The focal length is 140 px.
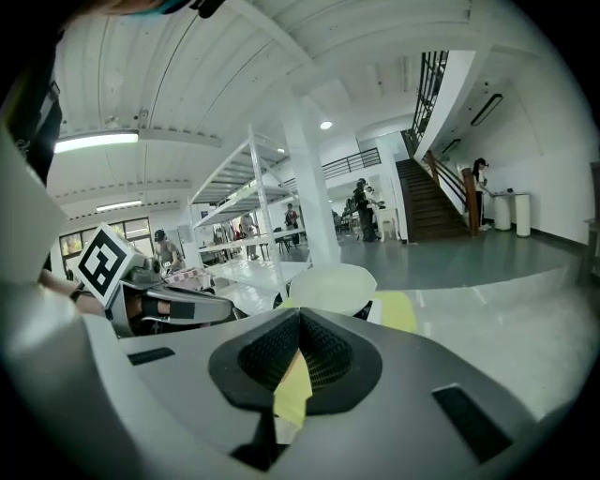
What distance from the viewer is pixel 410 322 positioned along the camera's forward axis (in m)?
0.405

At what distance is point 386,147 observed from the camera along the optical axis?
227.4cm

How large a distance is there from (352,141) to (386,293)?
638.6cm

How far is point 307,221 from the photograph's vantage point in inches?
54.07

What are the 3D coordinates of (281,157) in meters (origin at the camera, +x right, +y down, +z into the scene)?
(-0.194, -0.917, 1.437)

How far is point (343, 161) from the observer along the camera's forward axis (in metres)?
5.380

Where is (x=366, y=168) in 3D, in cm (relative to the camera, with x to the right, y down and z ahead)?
(257.3, -275.0, 483.0)

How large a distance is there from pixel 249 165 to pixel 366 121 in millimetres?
5413

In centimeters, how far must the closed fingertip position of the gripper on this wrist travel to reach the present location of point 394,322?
55.2

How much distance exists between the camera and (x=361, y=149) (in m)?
4.925

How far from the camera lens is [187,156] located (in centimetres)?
202.1

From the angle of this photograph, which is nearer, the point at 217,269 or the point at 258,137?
the point at 258,137

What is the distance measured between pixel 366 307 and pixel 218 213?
1.719m

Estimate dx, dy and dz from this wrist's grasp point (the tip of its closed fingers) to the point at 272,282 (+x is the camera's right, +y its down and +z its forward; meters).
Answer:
(-0.243, 0.348, 1.171)

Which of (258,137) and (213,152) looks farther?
(213,152)

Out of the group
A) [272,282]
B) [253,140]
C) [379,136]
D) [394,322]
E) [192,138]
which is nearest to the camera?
[394,322]

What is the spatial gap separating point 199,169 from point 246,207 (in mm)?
2171

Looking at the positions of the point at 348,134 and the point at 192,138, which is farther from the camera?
the point at 348,134

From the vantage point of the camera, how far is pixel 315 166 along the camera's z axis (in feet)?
4.135

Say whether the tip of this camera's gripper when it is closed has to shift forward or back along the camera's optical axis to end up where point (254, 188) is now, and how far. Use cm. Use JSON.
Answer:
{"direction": "forward", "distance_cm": 94.6}

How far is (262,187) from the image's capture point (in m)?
1.023

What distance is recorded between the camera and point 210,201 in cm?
222.6

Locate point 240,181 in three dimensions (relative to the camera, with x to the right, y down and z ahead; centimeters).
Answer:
(-81.1, -80.6, 179.9)

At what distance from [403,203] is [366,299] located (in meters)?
2.703

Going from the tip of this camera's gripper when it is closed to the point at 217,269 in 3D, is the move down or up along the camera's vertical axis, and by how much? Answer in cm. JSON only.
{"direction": "down", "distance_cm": 45.4}

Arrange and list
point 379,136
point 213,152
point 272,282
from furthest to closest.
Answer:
1. point 379,136
2. point 213,152
3. point 272,282

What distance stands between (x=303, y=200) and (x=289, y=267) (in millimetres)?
740
